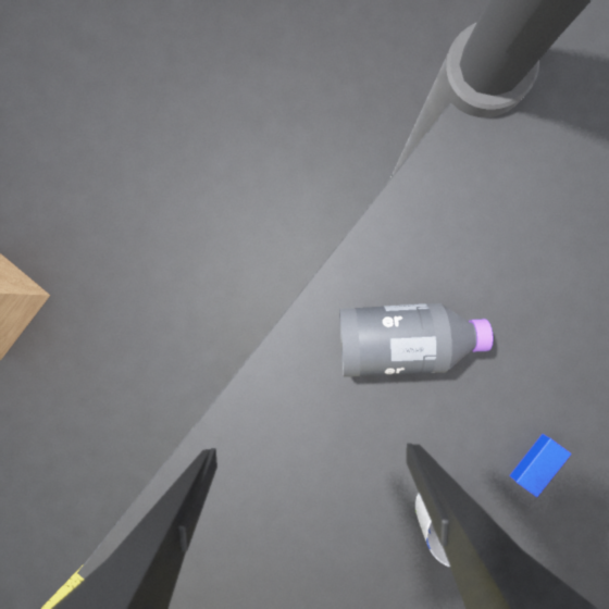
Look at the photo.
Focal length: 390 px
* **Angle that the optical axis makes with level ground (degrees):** 86
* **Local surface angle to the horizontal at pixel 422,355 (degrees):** 22
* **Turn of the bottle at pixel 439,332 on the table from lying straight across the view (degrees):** 3
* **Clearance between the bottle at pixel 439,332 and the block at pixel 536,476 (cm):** 11.2
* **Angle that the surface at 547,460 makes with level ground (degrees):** 0
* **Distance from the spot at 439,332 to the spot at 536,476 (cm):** 18.6
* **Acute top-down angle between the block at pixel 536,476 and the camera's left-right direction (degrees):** 53
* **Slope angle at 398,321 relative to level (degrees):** 36
